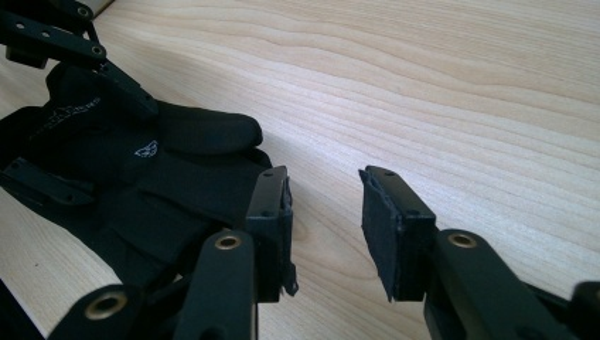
**Question:** The surface at (241,166) from the surface at (98,210), distance? Answer in millimetres. Tell me briefly.
**Answer:** Approximately 86 millimeters.

**Question:** What is the depth value of the surface at (420,163)? Answer in millimetres. Tell me briefly.
**Answer:** The camera is 161 millimeters from the surface at (420,163).

**Question:** Tell which is farther away: the surface at (573,64) or the surface at (23,72). Tell me briefly.
**Answer:** I'd go with the surface at (23,72).

**Question:** camera to the surface at (98,210) distance pls
Answer in millimetres. Tell me briefly.
**Answer:** That's 174 millimeters.

**Question:** Is the surface at (241,166) nearer to the point the photo was taken from than the surface at (270,180)? True or false?
**Answer:** false

**Question:** How far away does the surface at (358,245) sit from the point where this was shot? Answer in millimetres. Tell me briefly.
**Answer:** About 149 millimeters.

